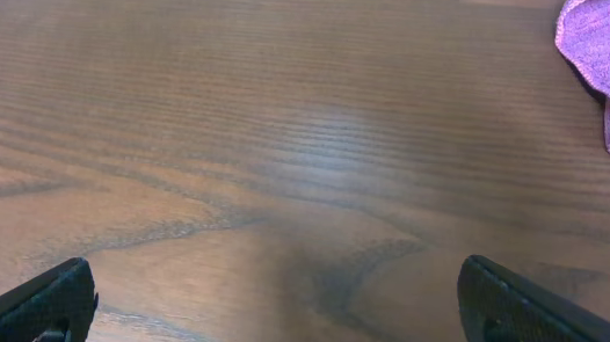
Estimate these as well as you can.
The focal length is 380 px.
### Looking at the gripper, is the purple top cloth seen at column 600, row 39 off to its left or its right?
Right

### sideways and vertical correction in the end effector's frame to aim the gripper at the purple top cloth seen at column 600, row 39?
Right 0.198 m, then up 0.037 m

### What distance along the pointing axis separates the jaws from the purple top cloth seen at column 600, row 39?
0.161 m

